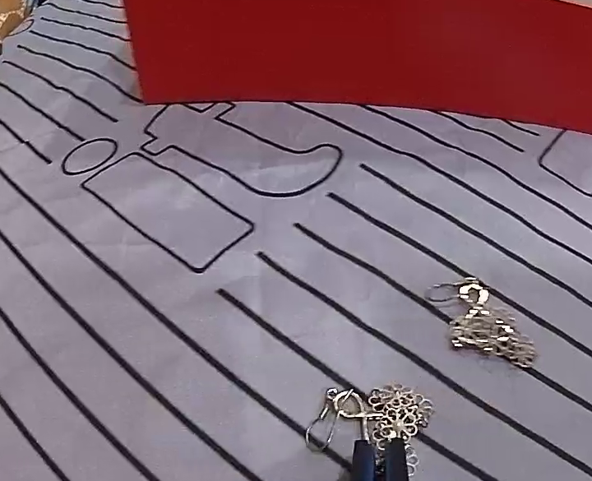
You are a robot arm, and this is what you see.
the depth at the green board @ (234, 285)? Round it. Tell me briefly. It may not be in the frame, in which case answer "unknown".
unknown
Between the silver flower-pattern earring @ (400, 418) and point (201, 307), how far is it? Round it. Tell me briefly. It may not be in the frame, in which case answer "unknown".
The distance is about 7 cm.
Where in the image can you see the red box? It may not be in the frame, in which case answer "unknown".
(378, 34)
How far from the camera would you say point (216, 255) is? Round it. Tell me briefly.
About 17 cm from the camera.
